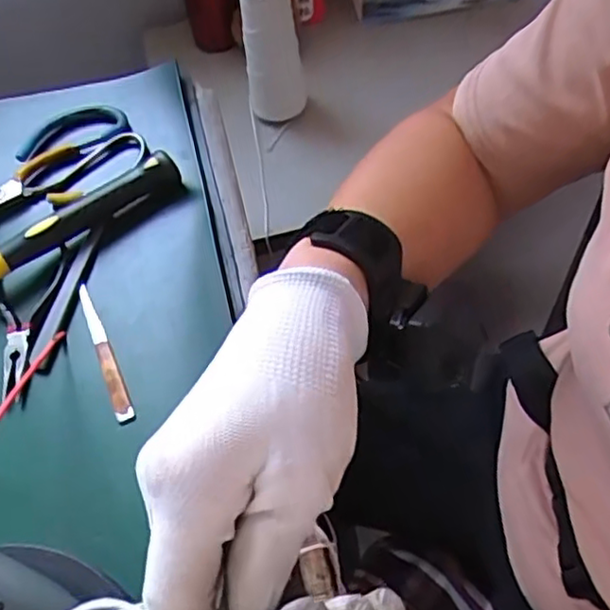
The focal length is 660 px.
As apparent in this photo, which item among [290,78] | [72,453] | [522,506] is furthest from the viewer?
[290,78]

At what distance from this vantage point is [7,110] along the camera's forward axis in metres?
0.598

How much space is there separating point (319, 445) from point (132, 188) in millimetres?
338

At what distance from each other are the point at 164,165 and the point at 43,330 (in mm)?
151

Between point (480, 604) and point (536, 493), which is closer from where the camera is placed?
point (536, 493)

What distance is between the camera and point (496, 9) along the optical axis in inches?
36.21

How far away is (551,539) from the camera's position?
16.24 inches

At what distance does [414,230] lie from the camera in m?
0.309

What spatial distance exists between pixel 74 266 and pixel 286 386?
1.038ft

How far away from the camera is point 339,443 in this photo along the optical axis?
215mm

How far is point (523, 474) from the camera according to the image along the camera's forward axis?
1.472ft

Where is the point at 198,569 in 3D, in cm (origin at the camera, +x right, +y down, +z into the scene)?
(-3.1, 7.8, 19.6)

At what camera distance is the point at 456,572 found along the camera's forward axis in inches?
23.93

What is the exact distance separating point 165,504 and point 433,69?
34.62 inches

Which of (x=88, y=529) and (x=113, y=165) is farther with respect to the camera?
(x=113, y=165)

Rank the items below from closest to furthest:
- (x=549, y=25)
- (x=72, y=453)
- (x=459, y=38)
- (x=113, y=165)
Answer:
1. (x=549, y=25)
2. (x=72, y=453)
3. (x=113, y=165)
4. (x=459, y=38)

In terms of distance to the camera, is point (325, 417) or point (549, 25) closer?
point (325, 417)

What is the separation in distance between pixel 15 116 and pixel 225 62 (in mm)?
385

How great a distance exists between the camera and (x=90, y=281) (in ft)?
1.538

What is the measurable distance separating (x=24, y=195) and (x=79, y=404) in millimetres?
196

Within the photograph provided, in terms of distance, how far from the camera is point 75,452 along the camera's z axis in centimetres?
39.7

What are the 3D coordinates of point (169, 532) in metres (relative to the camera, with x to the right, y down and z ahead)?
(-0.040, 0.067, 0.195)

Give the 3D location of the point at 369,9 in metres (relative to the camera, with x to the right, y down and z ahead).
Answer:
(0.090, -0.412, 0.913)
